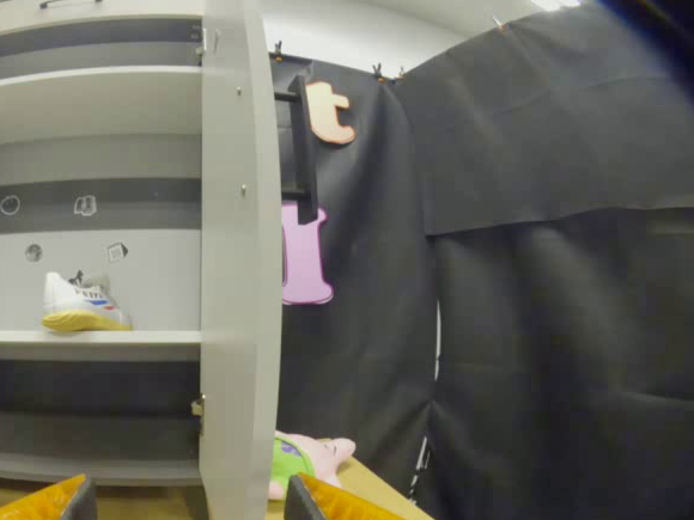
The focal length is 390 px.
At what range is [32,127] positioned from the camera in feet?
1.767

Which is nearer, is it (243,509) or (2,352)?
(243,509)

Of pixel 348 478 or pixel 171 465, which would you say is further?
pixel 348 478

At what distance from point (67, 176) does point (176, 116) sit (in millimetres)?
270

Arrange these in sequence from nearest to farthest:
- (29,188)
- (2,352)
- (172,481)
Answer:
(172,481) < (2,352) < (29,188)

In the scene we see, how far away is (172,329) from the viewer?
67.7 centimetres

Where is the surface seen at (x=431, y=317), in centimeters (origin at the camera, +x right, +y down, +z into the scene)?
(28.3, 19.4, 123.2)

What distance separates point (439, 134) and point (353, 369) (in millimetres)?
913

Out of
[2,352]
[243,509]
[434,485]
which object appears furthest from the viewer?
[434,485]

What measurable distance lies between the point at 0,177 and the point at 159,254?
41.8 centimetres

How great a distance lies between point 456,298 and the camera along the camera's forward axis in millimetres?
1182

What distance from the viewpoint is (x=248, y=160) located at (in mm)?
252

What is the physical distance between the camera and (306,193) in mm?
284

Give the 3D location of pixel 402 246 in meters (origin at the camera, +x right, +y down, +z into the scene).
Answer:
(0.180, -0.051, 1.224)

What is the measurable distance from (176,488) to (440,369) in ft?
3.030

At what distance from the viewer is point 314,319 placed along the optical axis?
3.496ft

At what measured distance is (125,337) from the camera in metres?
0.386

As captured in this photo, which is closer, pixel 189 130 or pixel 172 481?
pixel 172 481

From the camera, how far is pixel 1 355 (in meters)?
0.477

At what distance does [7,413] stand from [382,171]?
1.267 meters

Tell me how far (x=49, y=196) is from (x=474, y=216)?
111.6 cm

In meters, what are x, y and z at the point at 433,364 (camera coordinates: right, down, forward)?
(0.306, 0.361, 1.219)

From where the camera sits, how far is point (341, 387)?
1.086 m
